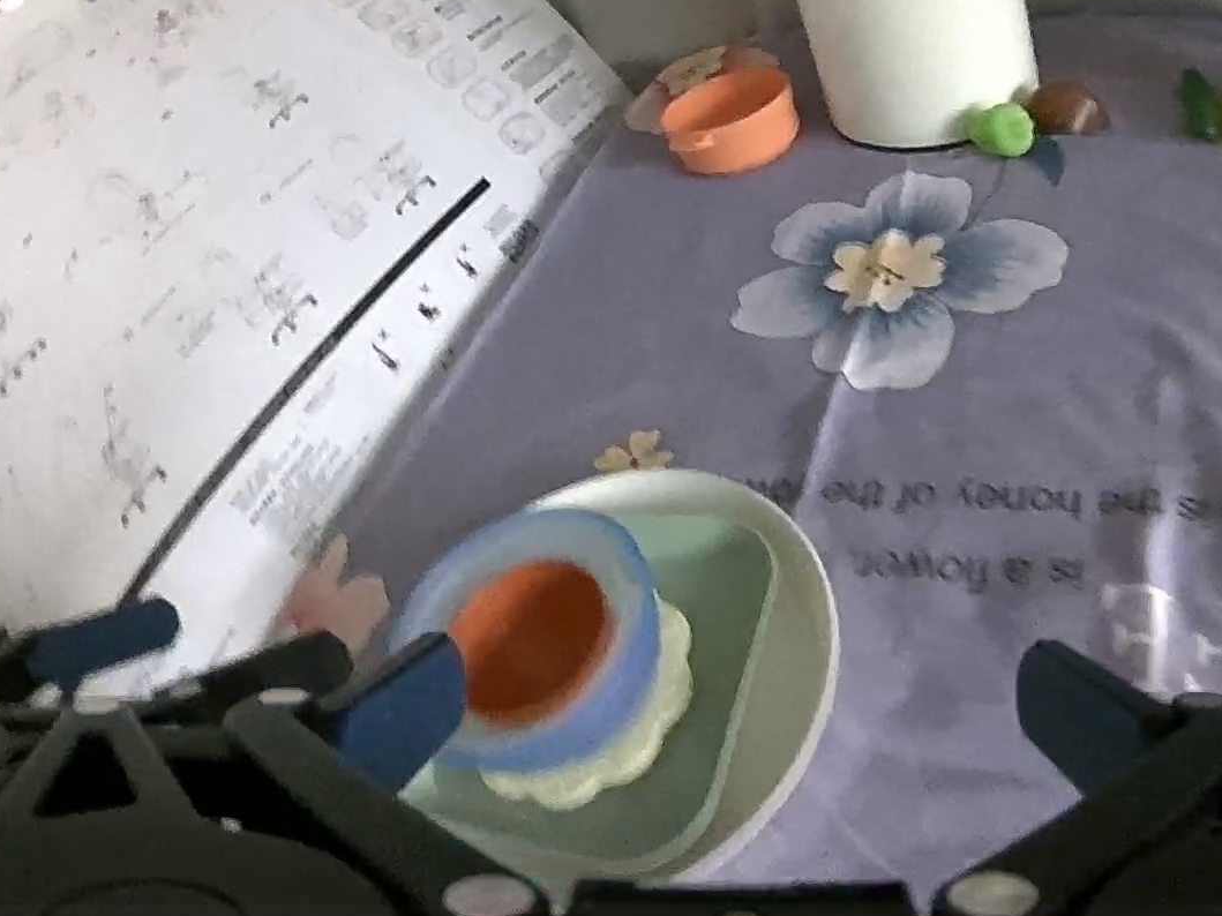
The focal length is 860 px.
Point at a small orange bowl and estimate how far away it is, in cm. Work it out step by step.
Position in the image: (748, 132)
Opposite edges: (669, 143), (793, 102)
Apparent size = √((793 - 669)² + (143 - 102)²) = 131 px
Real size ≈ 8.6 cm
Distance = focal length · real size / apparent size = 860 · 8.6 / 131 = 56.5 cm
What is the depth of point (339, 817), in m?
0.064
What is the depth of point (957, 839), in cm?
23.6
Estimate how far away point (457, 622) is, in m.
0.298
